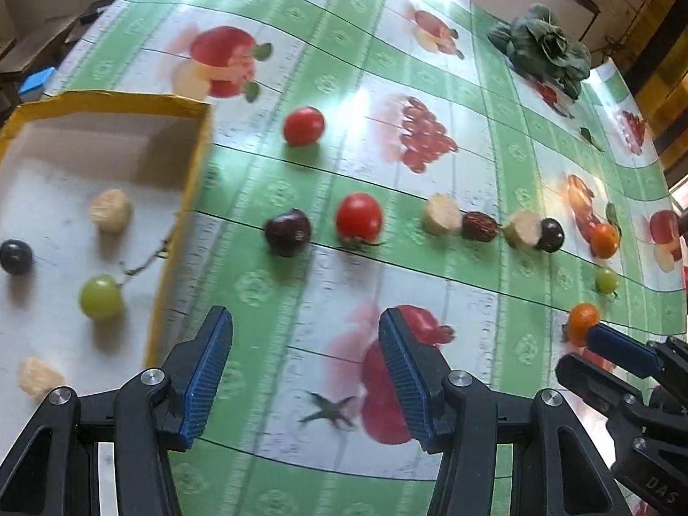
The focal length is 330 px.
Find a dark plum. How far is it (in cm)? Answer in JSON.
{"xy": [288, 233], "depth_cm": 19.2}
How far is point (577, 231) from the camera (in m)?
0.25
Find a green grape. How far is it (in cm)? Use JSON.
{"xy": [100, 297], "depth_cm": 15.5}
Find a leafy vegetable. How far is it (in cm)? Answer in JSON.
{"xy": [544, 46], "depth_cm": 31.8}
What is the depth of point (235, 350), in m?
0.18
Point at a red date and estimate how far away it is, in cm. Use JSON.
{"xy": [479, 226], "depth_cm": 21.4}
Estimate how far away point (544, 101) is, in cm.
33.9
